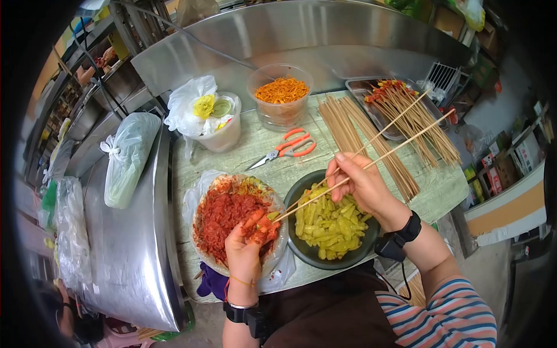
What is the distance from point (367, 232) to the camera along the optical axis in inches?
13.46

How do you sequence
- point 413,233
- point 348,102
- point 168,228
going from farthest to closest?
point 348,102 > point 168,228 > point 413,233

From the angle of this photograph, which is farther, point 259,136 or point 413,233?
point 259,136

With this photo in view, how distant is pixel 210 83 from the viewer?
15.99 inches

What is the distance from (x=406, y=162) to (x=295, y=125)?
0.364m

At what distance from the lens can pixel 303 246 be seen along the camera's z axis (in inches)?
14.38

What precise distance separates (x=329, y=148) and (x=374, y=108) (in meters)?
0.276

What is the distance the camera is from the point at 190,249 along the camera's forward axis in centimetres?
39.8

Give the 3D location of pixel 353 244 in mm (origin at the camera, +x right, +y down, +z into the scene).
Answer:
(155, 145, 325)

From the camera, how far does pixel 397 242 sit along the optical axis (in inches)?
9.41

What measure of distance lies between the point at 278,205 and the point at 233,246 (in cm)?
12.3

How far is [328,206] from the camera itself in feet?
1.235

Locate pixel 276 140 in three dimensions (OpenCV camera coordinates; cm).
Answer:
(-0.8, -9.8, 51.6)

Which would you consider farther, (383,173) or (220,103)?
(220,103)

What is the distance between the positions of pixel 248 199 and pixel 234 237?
0.114m

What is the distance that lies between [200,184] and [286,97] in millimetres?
313

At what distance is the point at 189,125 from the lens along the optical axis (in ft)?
1.238

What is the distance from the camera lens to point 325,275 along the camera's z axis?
346 mm

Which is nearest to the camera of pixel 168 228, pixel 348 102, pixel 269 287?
pixel 269 287

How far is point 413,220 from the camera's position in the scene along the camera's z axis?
22.4cm

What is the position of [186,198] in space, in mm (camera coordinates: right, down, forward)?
(-236, 59, 412)

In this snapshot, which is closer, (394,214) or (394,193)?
(394,214)

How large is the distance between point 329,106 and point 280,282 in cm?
53.2
